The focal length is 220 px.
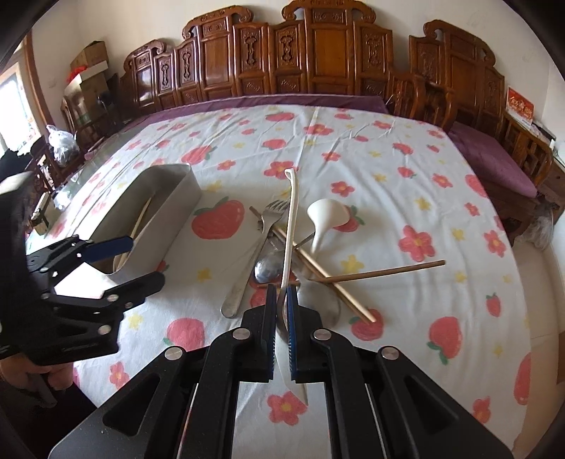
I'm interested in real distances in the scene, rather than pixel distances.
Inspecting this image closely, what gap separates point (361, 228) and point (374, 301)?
0.320ft

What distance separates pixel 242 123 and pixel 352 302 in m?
0.52

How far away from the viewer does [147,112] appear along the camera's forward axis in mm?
1311

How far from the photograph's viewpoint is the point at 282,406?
151 mm

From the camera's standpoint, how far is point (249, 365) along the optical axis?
0.06m

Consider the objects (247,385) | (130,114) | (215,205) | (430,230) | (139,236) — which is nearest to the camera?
(247,385)

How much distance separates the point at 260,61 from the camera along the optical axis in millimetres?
955

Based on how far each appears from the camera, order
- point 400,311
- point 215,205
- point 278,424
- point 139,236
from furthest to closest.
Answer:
point 215,205 → point 139,236 → point 400,311 → point 278,424

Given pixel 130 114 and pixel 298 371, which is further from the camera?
pixel 130 114

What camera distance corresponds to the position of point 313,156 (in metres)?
0.38

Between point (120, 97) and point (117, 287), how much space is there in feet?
7.11

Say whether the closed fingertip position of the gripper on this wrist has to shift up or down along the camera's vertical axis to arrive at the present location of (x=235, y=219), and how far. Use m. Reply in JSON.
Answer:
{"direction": "up", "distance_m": 0.063}

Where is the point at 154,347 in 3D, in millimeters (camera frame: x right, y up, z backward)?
(-140, -121, -188)

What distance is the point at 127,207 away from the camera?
0.979ft

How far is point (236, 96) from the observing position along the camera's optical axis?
1135mm

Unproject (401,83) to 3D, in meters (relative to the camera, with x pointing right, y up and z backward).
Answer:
(0.498, 0.643, -0.626)

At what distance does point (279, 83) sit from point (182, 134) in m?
0.83

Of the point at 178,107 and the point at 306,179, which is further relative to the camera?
the point at 178,107

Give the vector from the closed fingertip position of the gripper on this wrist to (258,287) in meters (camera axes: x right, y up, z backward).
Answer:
(-0.025, -0.016, -0.099)

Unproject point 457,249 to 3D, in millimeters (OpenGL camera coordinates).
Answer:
(243, -15, -227)

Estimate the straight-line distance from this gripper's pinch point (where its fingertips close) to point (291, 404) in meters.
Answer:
0.11

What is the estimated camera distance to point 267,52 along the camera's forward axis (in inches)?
35.84

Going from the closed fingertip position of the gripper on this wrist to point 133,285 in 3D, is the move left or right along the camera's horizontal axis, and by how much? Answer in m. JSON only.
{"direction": "left", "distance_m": 0.107}

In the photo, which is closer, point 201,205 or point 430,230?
point 430,230

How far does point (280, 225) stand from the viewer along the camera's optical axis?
0.28 meters

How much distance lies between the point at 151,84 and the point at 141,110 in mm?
253

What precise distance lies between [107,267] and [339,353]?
1.139ft
